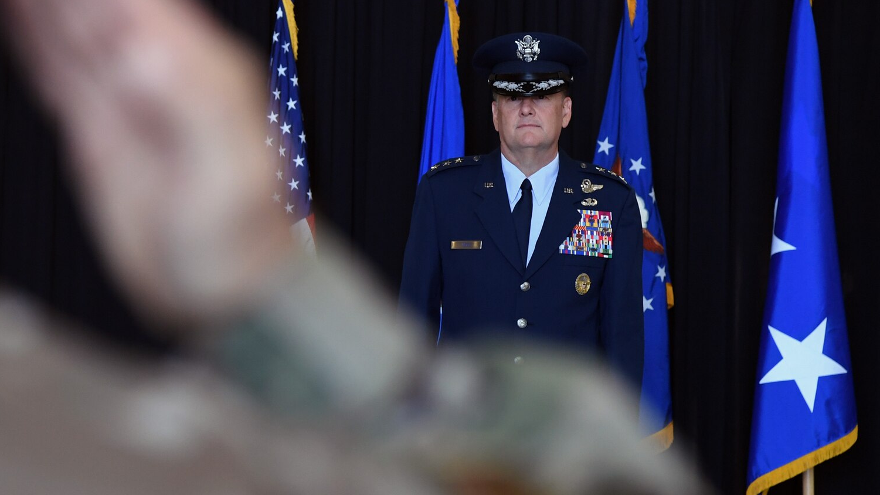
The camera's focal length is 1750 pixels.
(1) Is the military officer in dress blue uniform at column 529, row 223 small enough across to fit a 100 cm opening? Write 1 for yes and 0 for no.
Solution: 1
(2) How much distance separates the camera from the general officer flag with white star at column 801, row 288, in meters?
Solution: 4.121 m
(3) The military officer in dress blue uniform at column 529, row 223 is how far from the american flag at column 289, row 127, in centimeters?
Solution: 83.0 cm
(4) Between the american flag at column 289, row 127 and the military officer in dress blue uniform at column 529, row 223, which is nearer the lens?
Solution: the military officer in dress blue uniform
